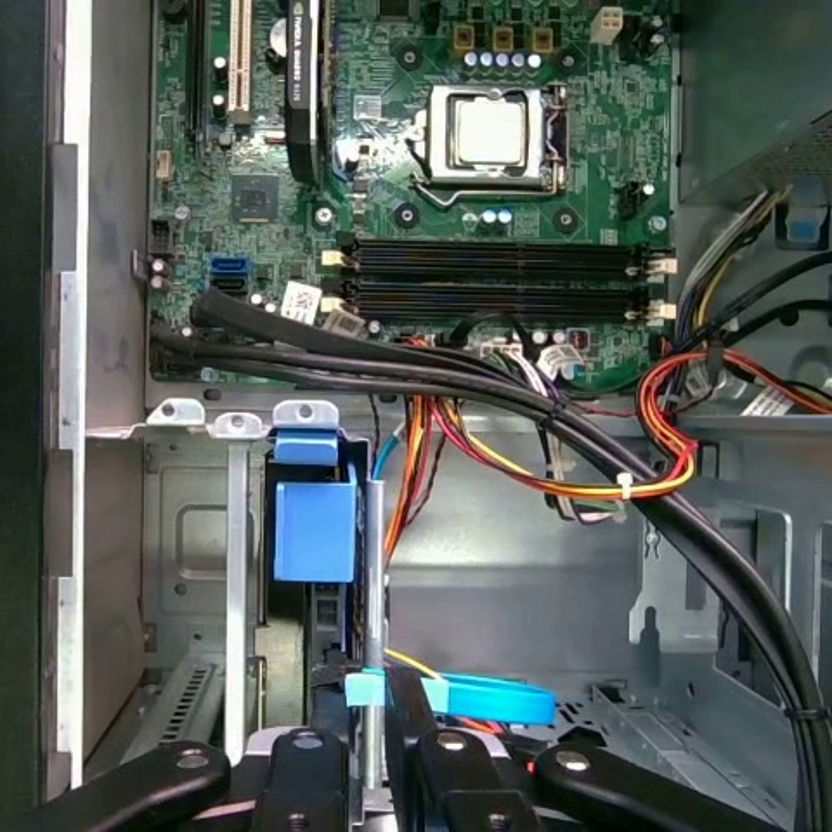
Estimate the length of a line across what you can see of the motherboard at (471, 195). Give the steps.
Physical size: about 24.5 cm
Edges: (153, 195), (669, 195)
Apparent size = 669 - 153 = 516 px
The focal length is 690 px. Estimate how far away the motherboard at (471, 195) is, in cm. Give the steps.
Distance = focal length * physical size / apparent size = 690 * 24.5 / 516 = 32.8 cm
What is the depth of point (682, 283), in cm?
33.1
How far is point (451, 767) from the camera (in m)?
0.101
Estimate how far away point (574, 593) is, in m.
0.341
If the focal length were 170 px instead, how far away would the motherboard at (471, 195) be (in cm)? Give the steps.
Distance = focal length * physical size / apparent size = 170 * 24.5 / 516 = 8.1 cm
